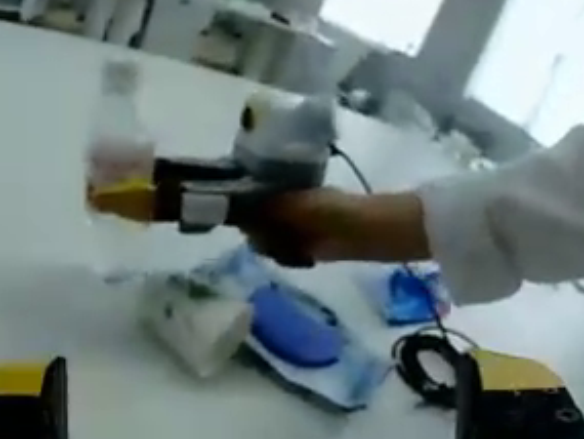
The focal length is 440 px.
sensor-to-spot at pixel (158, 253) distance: 44.2 centimetres
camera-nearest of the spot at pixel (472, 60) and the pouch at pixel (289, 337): the pouch at pixel (289, 337)
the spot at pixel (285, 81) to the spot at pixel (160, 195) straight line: 338.7 centimetres
